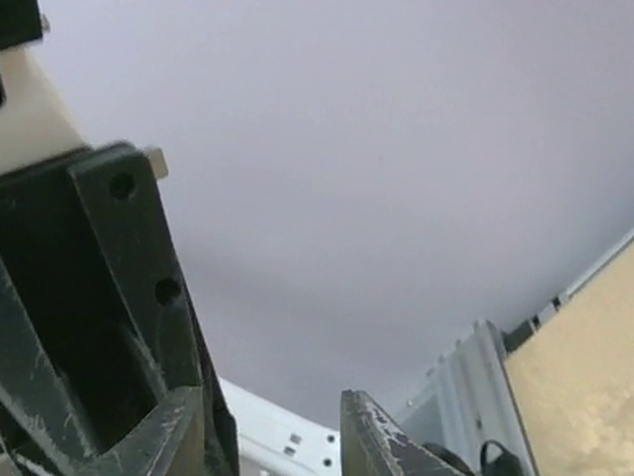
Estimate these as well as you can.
Of pixel x=275, y=337 and pixel x=538, y=390, which lies nearer to the camera?
Pixel x=538, y=390.
Estimate the distance that separates pixel x=525, y=359 and pixel x=275, y=337. (Unit: cm) No need to be exact. Say it as you would aloud.
Twenty-eight centimetres.
Estimate how far from the lens pixel x=26, y=79 is. (Unit: cm) No need to be exact. Say it as you would aloud.
Twenty centimetres.
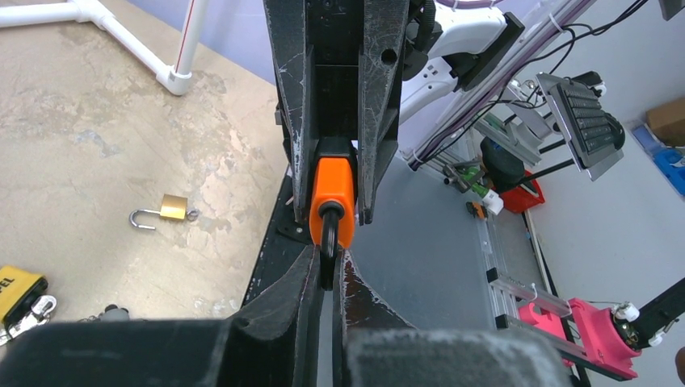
Of pixel x=422, y=223 and pixel x=586, y=243, which lies nearer to the camera?
Pixel x=422, y=223.
Estimate the distance that separates pixel x=422, y=223 and pixel x=642, y=192. (Unit: cm) No need to be exact. Say it as you would aloud.
Two hundred twenty-eight centimetres.
Estimate how far from the lens pixel x=233, y=241 is. (Unit: cm) No need to be exact. Say it as you would aloud.
Fifty-one centimetres.
